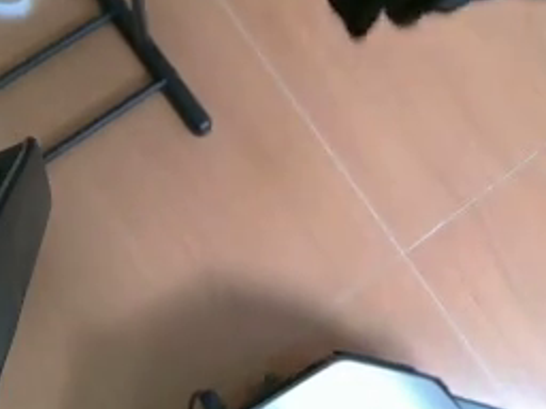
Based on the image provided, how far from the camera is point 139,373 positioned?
1215 mm

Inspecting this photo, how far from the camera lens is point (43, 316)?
1.205m

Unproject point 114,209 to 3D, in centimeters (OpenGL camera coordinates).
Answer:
(-28.7, -0.9, -125.3)

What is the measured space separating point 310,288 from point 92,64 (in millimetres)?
578

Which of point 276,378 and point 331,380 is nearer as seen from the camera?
point 331,380

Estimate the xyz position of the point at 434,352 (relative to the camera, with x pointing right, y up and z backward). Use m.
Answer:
(0.295, -0.272, -1.297)

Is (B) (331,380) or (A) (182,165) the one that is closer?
(B) (331,380)

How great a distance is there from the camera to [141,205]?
126.1cm

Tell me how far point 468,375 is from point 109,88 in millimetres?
849

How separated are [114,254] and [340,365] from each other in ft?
1.525

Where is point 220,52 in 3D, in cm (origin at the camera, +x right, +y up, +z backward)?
(-10.1, 29.2, -133.1)

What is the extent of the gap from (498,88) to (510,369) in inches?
21.64

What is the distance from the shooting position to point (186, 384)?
48.23 inches

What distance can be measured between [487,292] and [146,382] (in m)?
0.652

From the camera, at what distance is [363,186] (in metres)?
1.330

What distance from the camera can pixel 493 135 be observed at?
138.8 centimetres

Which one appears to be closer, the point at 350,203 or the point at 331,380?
the point at 331,380

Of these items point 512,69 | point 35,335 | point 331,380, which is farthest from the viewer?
point 512,69

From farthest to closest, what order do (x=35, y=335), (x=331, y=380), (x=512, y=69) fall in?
(x=512, y=69)
(x=35, y=335)
(x=331, y=380)

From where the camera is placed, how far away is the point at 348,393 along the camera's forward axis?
1003 millimetres

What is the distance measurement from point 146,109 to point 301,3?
37.6 centimetres

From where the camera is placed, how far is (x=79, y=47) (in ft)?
4.229

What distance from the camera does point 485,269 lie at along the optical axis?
1.338m
